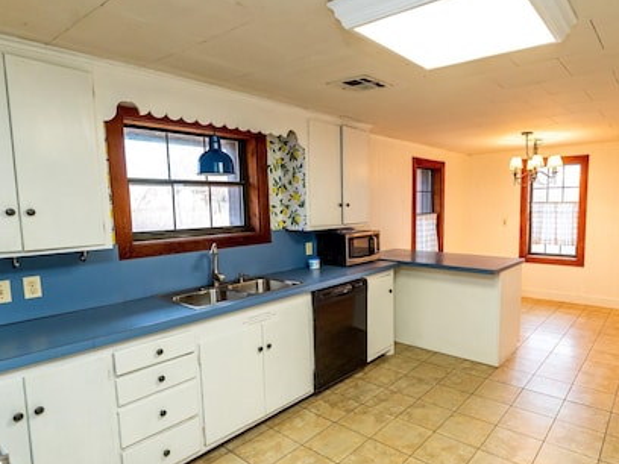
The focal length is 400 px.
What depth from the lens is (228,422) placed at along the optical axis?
2.53 m

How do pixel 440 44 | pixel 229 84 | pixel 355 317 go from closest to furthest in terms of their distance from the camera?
pixel 440 44 → pixel 229 84 → pixel 355 317

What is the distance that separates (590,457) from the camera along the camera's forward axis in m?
2.05

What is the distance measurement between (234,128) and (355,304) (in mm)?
1627

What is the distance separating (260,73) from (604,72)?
2.06 metres

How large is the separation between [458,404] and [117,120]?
9.62 feet

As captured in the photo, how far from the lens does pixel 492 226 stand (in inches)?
234

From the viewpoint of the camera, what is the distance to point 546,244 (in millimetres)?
5479

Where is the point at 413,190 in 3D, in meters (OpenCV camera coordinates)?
(1.39, -0.54, 5.12)

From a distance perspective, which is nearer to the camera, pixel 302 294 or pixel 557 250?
pixel 302 294

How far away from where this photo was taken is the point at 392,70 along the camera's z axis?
235 centimetres

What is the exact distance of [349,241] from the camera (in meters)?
3.59

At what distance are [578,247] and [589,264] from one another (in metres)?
0.27

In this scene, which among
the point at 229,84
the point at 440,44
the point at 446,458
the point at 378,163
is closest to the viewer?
the point at 440,44

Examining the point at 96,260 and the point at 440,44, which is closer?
the point at 440,44

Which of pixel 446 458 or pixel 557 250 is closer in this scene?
pixel 446 458

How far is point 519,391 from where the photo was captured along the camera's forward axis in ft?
9.37

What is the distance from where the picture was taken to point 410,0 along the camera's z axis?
1389 millimetres

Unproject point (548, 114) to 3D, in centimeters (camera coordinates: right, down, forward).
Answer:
(208, -102, 323)

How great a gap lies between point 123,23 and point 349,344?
8.28 ft

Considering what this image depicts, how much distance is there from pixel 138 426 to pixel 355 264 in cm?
208

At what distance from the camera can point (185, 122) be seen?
290cm

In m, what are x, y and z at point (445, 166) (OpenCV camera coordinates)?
(2.02, -0.96, 5.67)
